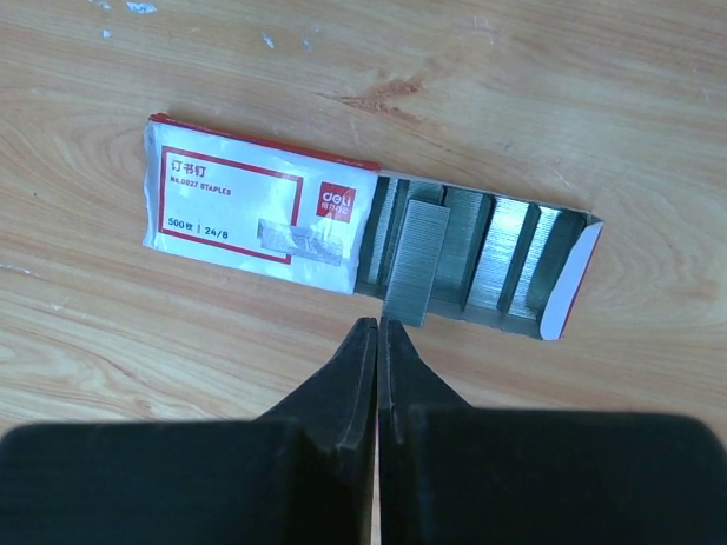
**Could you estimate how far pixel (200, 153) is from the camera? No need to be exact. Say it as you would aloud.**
fifteen centimetres

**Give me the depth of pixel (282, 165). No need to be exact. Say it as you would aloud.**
fourteen centimetres

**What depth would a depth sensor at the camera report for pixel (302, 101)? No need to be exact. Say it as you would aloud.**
fifteen centimetres

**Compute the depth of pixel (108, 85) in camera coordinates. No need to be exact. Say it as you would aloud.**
fifteen centimetres

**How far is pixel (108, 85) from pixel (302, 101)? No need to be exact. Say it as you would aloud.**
six centimetres

